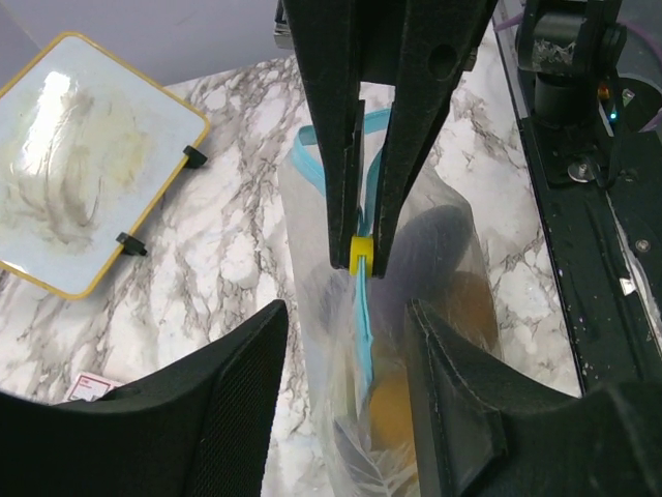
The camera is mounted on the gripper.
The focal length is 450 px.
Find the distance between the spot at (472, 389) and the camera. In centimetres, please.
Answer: 7.4 centimetres
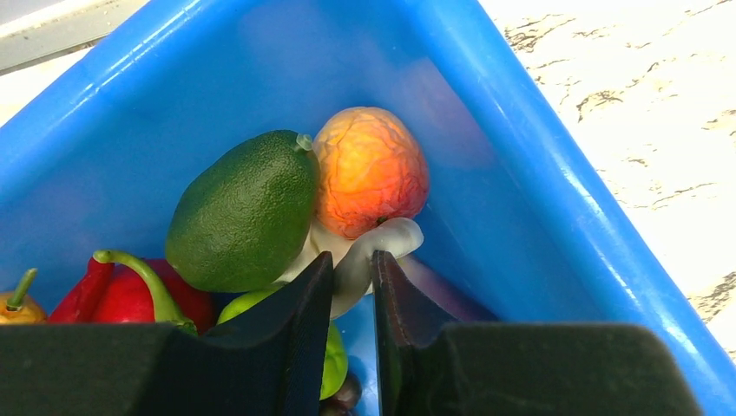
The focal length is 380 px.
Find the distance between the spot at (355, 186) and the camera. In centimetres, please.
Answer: 16.2 centimetres
